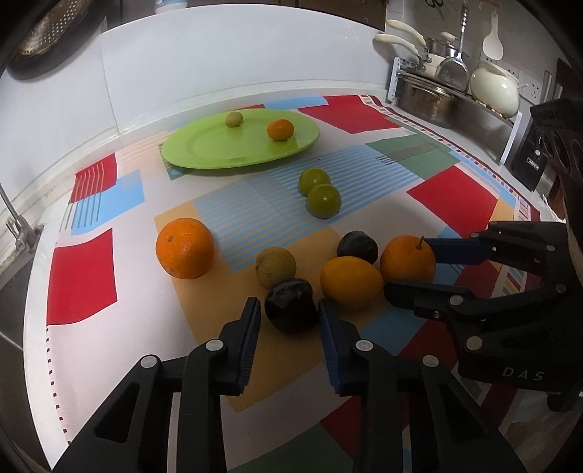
1. between the small brownish-green fruit @ (233, 119) and the stemmed orange @ (407, 258) which is further from camera
The small brownish-green fruit.
2. Is it the case that the rack @ (445, 87) is closer to the camera than the tan fruit @ (276, 266)?
No.
3. What's the 3D distance the dark plum @ (290, 309) to the patterned mat @ (452, 200) in centimeters?
24.4cm.
4. Range to the small orange fruit @ (280, 129) in centimeters?
26.0cm.
5. The patterned mat @ (452, 200) — depth in centimeters?
21.7cm.
6. Distance of the dark plum @ (290, 309) from the lens in centimeters?
10.8cm.
